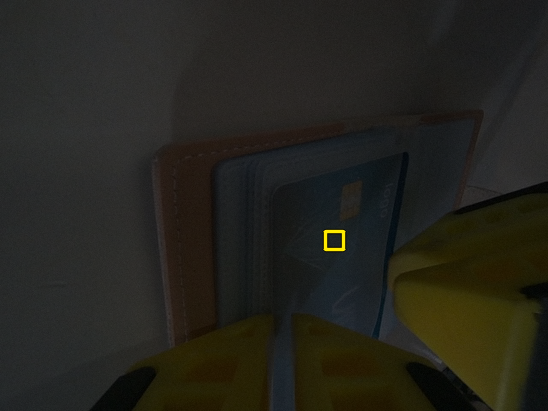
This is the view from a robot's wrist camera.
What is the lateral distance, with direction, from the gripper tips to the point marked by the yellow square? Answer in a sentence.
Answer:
The left/right gap between the gripper fingers and the point marked by the yellow square measures 1.6 centimetres to the right.
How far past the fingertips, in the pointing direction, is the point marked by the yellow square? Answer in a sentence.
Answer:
Counting only the direction the gripper points, the point marked by the yellow square is ahead of the jaw tips by 1.6 centimetres.
